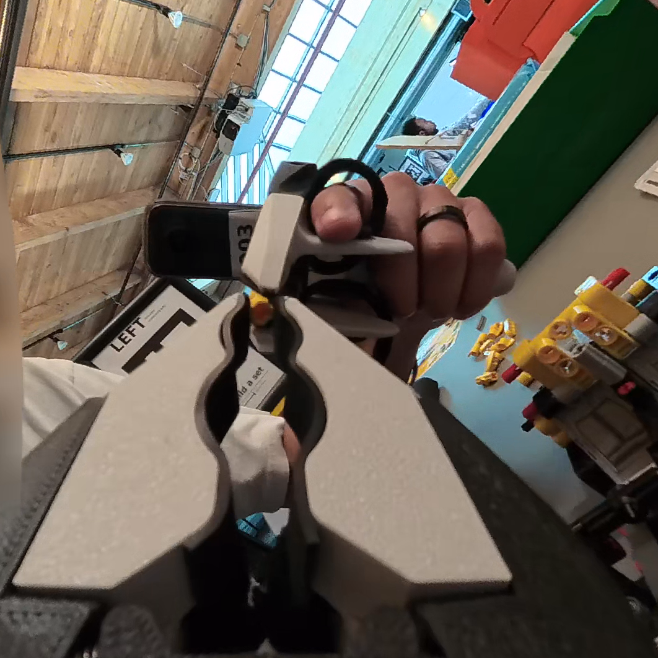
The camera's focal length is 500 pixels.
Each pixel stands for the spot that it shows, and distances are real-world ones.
- Euclidean distance the spot at (119, 49) to the spot at (127, 473): 4830 mm
- sensor-to-spot at (119, 49) distance: 3982 mm
- the spot at (206, 475) z-depth: 76 mm
- deeper of the spot at (291, 317) and the spot at (127, 473): the spot at (291, 317)
- camera depth of the spot at (629, 504): 142 mm
- sensor-to-spot at (450, 454) distance: 85 mm
- the spot at (53, 200) depth estimate: 4295 mm
